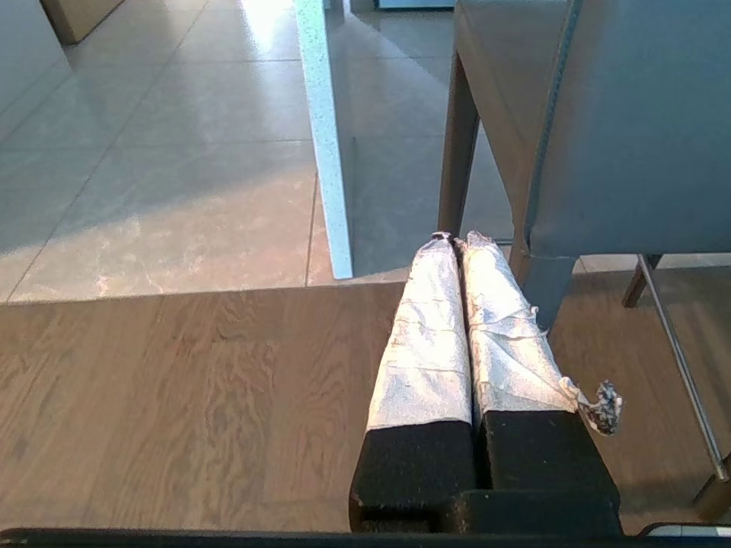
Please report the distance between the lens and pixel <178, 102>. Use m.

approximately 1.721 meters

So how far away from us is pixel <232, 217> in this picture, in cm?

approximately 125.2 centimeters

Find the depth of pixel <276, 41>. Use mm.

approximately 2095 millimeters

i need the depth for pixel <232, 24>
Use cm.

approximately 224.2 centimeters

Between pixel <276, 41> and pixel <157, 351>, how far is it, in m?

approximately 1.583 meters

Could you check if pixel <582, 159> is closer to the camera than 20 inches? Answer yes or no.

yes

